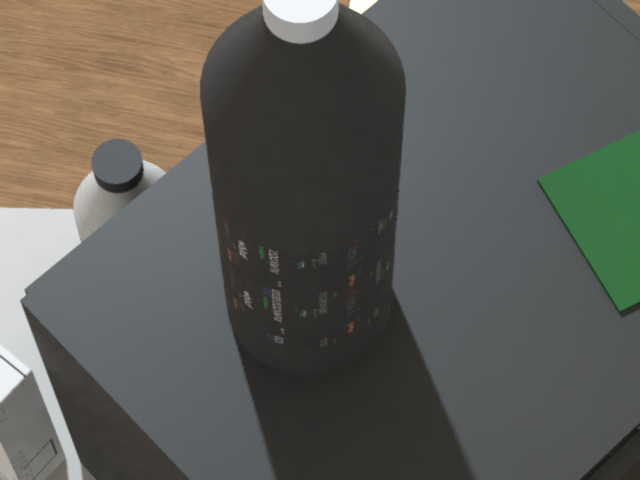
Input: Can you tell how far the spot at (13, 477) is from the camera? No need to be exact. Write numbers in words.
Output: one hundred twenty-seven centimetres
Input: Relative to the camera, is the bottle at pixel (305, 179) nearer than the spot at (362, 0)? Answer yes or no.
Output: yes
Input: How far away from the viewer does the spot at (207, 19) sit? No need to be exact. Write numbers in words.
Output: two hundred forty centimetres
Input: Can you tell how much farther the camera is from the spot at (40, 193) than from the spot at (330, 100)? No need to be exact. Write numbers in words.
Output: one hundred fifty centimetres
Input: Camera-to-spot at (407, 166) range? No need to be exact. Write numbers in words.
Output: one hundred nine centimetres
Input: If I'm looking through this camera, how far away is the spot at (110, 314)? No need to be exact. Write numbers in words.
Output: one hundred five centimetres
